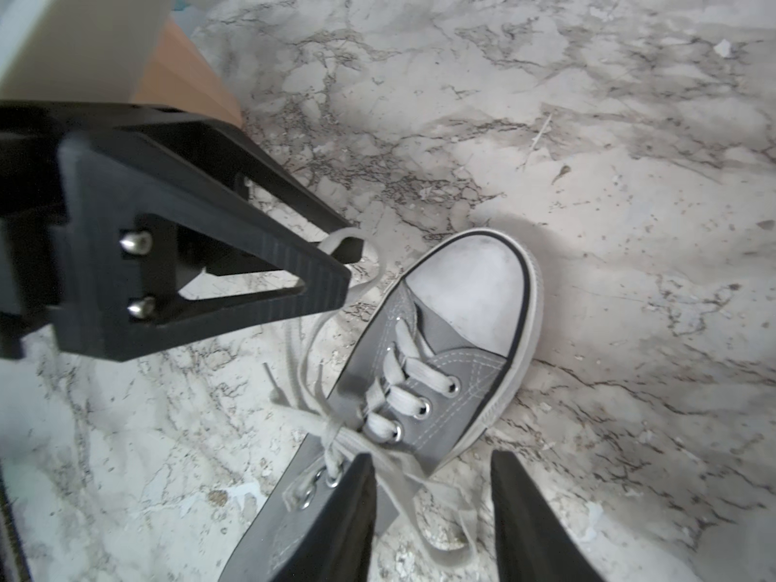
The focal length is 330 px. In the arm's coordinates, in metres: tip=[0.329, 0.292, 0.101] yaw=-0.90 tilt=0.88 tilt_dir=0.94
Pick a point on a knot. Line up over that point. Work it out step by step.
Knot: at (331, 432)
Where the gripper would land: (479, 452)
Error right in the picture ≈ -0.059 m
Error up in the picture ≈ 0.009 m
Picture right, in the arm's axes = (cos(yaw), sin(yaw)) = (cos(-0.90), sin(-0.90)) = (0.622, -0.783)
Picture up, in the arm's axes = (-sin(yaw), cos(yaw)) = (0.783, 0.622)
Move = error right · picture right + error up · picture up = -0.059 · (0.622, -0.783) + 0.009 · (0.783, 0.622) = (-0.030, 0.052) m
New position = tip + move = (0.329, 0.292) + (-0.030, 0.052) = (0.299, 0.344) m
Length of the move = √((-0.030)² + 0.052²) = 0.060 m
Lined up before moving (within 0.02 m)? 0.060 ≥ 0.02, so no
